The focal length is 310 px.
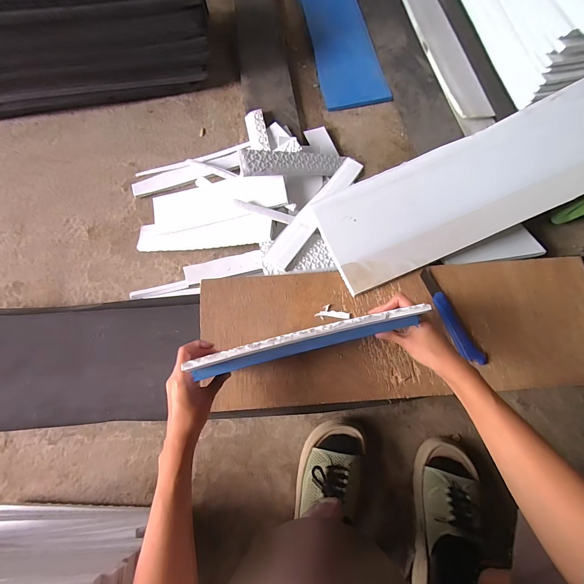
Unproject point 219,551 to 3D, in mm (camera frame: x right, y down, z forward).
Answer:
(-119, 424, 512)

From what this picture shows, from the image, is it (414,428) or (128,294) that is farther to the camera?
(128,294)

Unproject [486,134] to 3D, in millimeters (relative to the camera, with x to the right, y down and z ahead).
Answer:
(365, -295, 587)

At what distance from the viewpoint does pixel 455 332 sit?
1.723ft

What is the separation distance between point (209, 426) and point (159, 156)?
1.986 ft

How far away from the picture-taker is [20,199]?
687 millimetres

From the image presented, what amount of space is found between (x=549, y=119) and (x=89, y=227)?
0.933 metres

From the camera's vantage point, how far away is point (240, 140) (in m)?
0.745

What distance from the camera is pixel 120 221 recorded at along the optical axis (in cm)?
68.4

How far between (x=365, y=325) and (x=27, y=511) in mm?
606

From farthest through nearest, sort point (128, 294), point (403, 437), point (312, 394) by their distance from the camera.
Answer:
1. point (128, 294)
2. point (403, 437)
3. point (312, 394)

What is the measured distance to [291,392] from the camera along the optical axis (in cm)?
50.7

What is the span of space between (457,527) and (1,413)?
715 mm

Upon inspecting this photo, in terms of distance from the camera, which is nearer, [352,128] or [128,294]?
[128,294]

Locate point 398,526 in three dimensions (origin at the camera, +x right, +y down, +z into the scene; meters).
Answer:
(0.180, 0.394, 0.526)

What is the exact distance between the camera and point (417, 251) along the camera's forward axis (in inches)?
22.54

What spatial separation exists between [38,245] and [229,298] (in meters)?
0.447

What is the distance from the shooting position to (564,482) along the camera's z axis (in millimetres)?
281

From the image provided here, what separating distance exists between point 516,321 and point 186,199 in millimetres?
670

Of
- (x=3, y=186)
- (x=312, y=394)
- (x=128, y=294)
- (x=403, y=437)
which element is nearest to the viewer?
(x=312, y=394)

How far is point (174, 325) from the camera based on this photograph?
0.543 meters

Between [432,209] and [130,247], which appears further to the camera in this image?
[130,247]

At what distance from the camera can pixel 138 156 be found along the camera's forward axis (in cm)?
73.0
